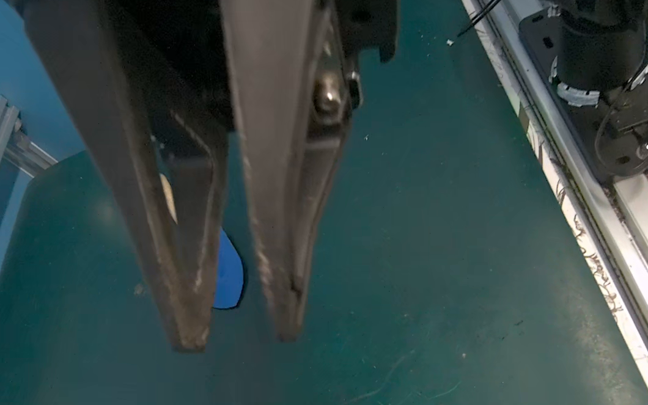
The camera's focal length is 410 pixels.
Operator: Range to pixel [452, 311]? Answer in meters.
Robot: Roughly 0.311 m.
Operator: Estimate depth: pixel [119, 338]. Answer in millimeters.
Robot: It's about 438 mm away.
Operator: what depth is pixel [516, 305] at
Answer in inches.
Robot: Approximately 11.6 in.
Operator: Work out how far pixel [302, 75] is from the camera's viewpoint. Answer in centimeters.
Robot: It's about 9.6 cm away.
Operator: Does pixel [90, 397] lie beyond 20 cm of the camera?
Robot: yes
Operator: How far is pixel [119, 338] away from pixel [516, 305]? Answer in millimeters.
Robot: Around 398 mm, point to point.
